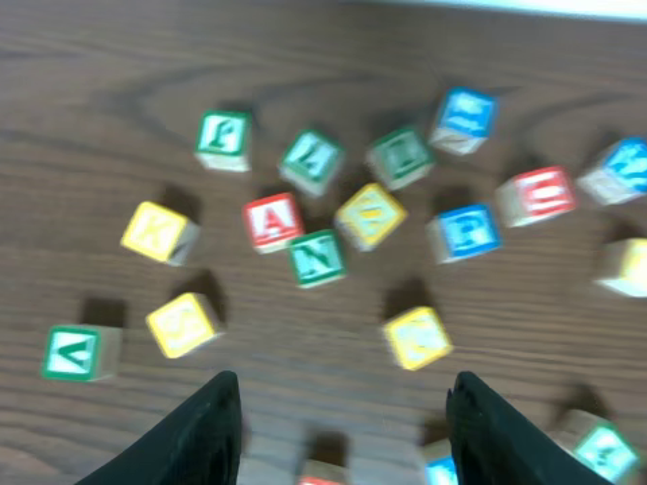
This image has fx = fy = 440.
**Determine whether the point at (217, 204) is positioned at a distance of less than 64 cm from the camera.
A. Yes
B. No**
A

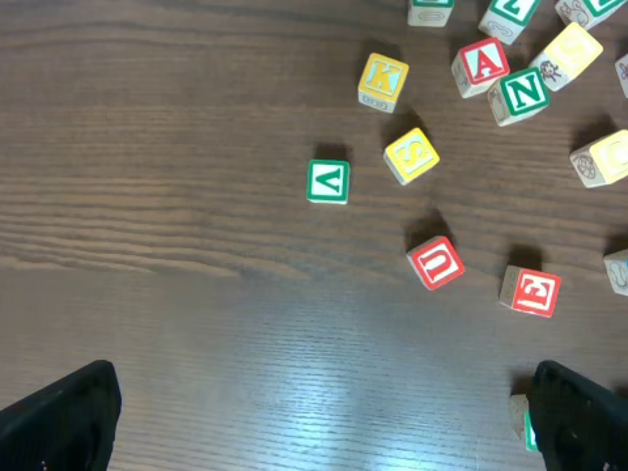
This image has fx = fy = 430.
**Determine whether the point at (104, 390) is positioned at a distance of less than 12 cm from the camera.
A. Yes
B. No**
A

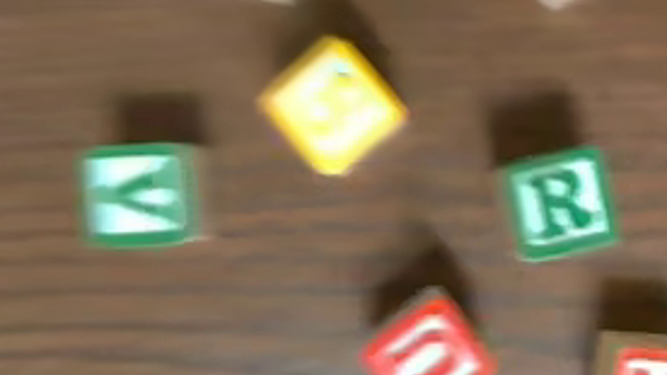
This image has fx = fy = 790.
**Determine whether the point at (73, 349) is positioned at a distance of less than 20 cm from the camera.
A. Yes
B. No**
B

